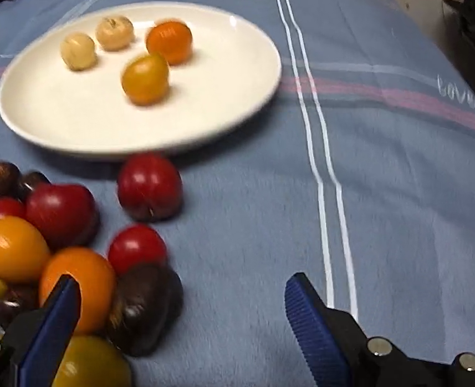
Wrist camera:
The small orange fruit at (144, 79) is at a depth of 25.2cm.
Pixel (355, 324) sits 8.9cm from the camera.
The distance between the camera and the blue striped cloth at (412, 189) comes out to 23.1cm.
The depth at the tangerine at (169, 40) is 28.9cm.
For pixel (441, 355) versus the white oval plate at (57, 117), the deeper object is the white oval plate at (57, 117).
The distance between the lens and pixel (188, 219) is 20.6cm.
